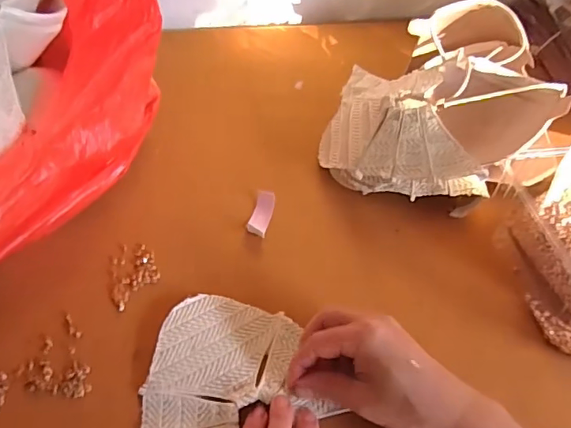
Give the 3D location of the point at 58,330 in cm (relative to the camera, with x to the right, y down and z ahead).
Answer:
(-18.5, 9.5, 39.9)

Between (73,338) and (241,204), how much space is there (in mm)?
196

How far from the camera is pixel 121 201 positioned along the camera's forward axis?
1.611ft

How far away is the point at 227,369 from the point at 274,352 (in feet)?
0.133

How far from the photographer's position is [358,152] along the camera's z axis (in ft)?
1.605

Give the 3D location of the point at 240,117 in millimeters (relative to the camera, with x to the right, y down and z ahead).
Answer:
(-53, -112, 576)

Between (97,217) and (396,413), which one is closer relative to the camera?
(396,413)

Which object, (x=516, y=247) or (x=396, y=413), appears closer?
(x=396, y=413)

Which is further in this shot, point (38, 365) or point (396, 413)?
point (38, 365)

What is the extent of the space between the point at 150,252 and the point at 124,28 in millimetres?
200

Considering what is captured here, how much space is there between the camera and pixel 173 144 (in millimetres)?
545

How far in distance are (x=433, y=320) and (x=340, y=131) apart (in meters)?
0.213

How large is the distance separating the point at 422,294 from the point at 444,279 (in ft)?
0.097

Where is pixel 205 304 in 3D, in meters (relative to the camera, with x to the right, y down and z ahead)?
(-0.068, 0.077, 0.422)

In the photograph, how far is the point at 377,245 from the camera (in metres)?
0.484

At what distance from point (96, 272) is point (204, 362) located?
0.130 meters

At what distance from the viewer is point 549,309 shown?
1.482ft

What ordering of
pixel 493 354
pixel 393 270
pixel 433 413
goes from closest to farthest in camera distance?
1. pixel 433 413
2. pixel 493 354
3. pixel 393 270

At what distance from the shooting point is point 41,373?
379 millimetres

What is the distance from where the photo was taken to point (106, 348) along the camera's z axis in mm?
396

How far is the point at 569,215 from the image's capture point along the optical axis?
1.459 feet

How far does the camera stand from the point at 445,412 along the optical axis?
0.326 metres

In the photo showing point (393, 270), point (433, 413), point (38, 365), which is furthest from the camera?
point (393, 270)
